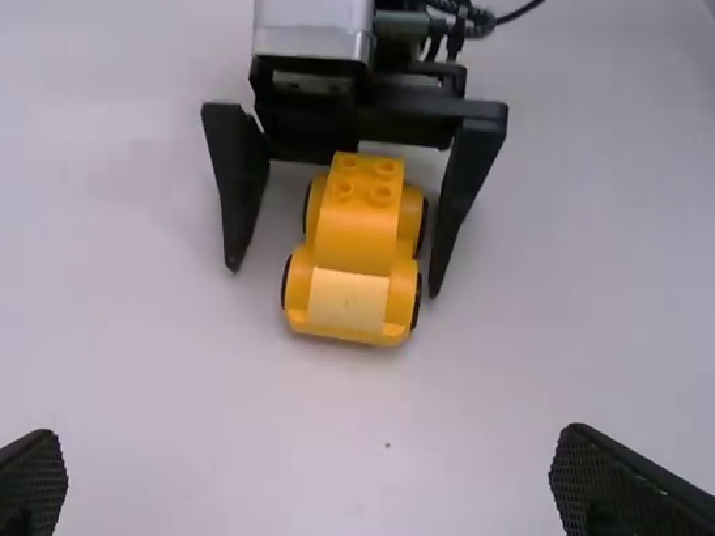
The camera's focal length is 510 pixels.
In the gripper's forward direction, the gap from the tips to the assembled taxi at x=357, y=246 measures 5 inches.
To bring the tool in line with the assembled taxi at x=357, y=246, nudge it right.
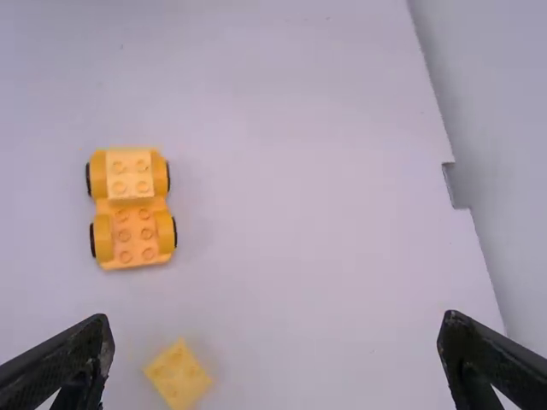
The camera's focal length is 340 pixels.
In the gripper's forward direction, the gap from the tips to the yellow block at x=178, y=373 measures 4 inches.
To bring the tool in line with the yellow block at x=178, y=373, nudge it left.
